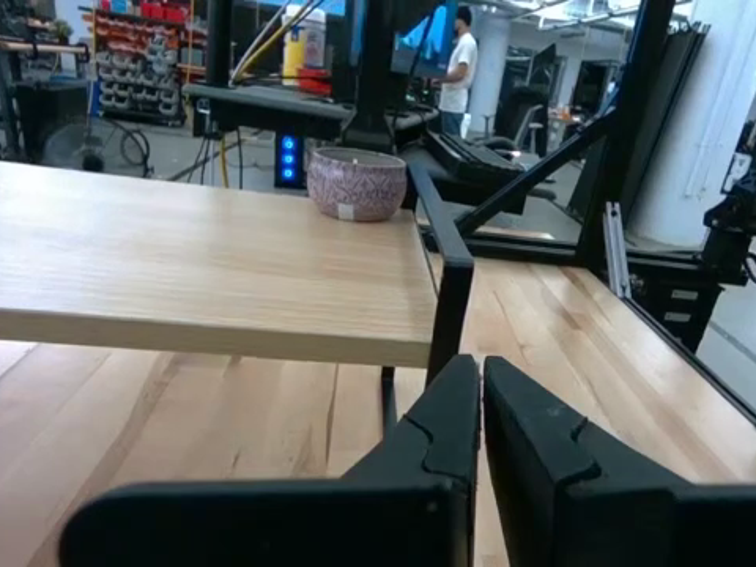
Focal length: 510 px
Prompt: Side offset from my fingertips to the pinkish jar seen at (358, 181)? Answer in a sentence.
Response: The horizontal offset in the image from the tool tip to the pinkish jar seen at (358, 181) is 5.8 centimeters left.

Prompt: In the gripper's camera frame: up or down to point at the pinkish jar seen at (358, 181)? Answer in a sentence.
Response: To aim directly at the pinkish jar seen at (358, 181), the end effector must shift, in its own camera frame, up.

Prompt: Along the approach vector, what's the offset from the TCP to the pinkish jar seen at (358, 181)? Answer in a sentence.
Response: The fingertips would come level with the pinkish jar seen at (358, 181) after a forward move of 21.0 centimeters.

